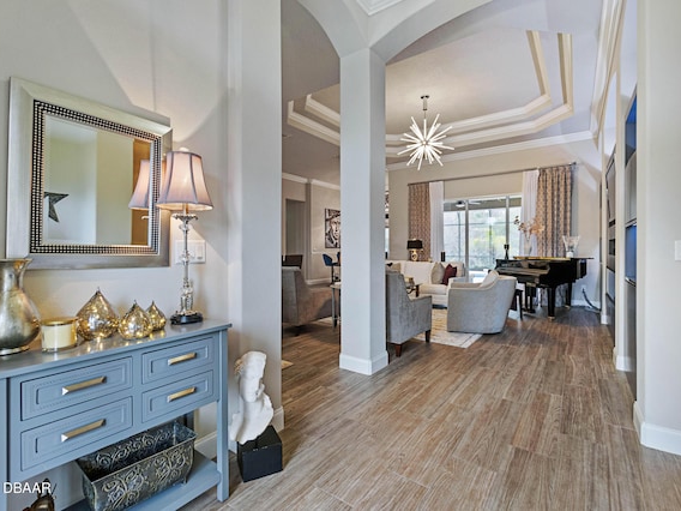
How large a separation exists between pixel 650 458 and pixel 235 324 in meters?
2.44

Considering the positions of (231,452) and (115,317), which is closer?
(115,317)

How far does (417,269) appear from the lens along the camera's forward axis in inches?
280

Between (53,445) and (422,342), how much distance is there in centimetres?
369

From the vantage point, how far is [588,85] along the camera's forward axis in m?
4.61

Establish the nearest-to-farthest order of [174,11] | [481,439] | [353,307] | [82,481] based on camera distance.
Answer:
1. [82,481]
2. [174,11]
3. [481,439]
4. [353,307]

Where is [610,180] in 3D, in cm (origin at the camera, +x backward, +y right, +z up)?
(-439, 347, 96)

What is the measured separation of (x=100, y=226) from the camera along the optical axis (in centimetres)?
151

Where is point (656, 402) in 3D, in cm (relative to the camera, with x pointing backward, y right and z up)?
(-201, 185, -86)

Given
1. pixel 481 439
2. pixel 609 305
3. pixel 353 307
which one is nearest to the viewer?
pixel 481 439

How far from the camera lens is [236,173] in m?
1.96

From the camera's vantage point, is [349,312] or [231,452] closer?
[231,452]

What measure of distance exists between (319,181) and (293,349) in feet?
23.1

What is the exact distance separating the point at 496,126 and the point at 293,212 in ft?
19.2

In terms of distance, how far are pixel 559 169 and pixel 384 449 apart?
266 inches

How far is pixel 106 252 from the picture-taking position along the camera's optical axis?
1527mm

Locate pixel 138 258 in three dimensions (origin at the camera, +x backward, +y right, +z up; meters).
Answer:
(-1.64, -0.97, -0.01)

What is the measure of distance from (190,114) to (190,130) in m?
0.08

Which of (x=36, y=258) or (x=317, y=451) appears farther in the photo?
(x=317, y=451)

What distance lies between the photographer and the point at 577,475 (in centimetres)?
177

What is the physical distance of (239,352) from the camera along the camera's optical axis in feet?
6.43

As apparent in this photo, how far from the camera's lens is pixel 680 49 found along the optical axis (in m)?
1.93

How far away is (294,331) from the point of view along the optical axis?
4.78 m
